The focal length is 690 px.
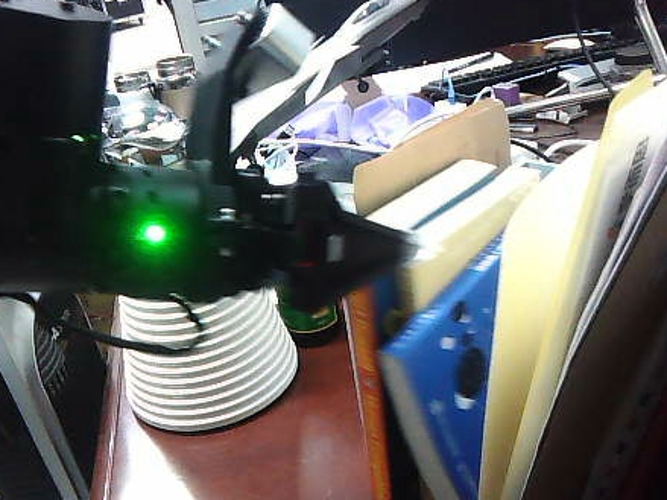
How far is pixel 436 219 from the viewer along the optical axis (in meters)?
0.41

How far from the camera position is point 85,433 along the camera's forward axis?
0.65 meters

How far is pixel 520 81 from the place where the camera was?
4.299ft

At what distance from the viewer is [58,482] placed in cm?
61.5

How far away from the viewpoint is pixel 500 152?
0.50 metres

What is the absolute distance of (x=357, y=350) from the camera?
0.40 metres

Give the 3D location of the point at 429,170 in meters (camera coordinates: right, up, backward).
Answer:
(0.062, 0.051, -0.459)

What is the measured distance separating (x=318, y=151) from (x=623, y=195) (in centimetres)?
82.6

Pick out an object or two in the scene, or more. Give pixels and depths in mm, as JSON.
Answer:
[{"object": "blue book", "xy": [439, 371], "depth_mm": 347}]

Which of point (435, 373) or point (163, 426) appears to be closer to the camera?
point (435, 373)

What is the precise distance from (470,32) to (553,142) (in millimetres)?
211

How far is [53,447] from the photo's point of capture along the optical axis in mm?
593

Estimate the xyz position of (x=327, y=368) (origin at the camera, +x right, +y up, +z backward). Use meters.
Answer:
(-0.006, -0.117, -0.675)

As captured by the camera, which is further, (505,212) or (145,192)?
(505,212)

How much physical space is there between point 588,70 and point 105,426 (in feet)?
3.34

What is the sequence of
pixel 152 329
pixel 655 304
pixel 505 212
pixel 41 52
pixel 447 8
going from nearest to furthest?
pixel 41 52 < pixel 655 304 < pixel 505 212 < pixel 152 329 < pixel 447 8

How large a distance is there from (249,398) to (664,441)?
0.37 metres

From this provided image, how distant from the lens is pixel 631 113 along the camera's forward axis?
0.23 meters
